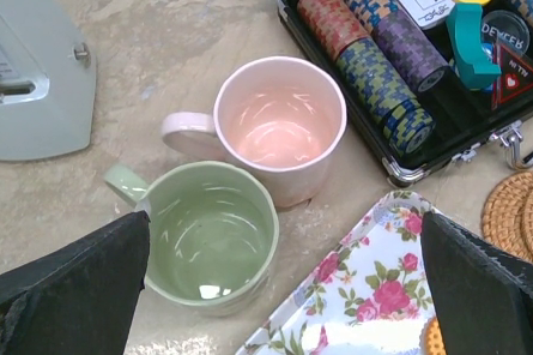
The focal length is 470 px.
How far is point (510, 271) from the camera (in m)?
0.09
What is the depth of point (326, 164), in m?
0.32
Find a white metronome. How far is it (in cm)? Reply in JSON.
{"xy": [7, 68], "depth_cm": 31.3}
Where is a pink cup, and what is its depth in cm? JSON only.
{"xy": [276, 124], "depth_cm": 39.0}
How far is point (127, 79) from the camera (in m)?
0.41
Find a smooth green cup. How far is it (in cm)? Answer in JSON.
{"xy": [212, 214], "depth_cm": 35.0}
